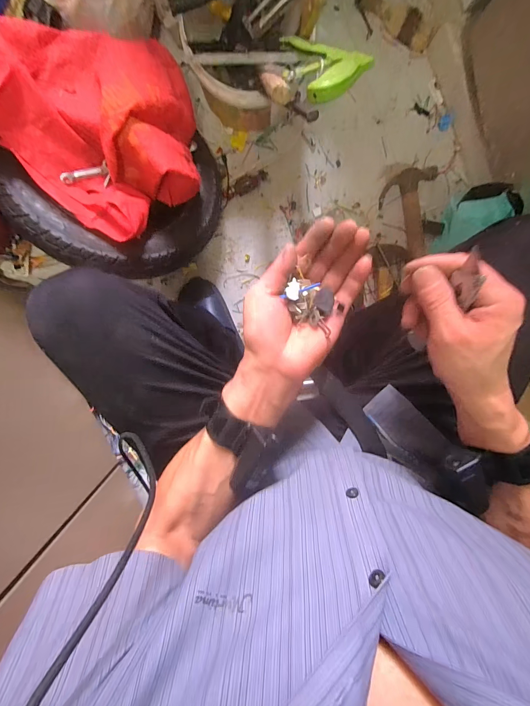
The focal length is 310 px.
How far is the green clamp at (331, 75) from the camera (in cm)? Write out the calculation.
Edges: (281, 42), (373, 65)
True span ≈ 14.4 cm
Span in the image = √((373 − 281)² + (65 − 42)²) = 95 px
Distance = focal length × true span ÷ span in the image = 310 × 14.4 ÷ 95 = 47.0 cm
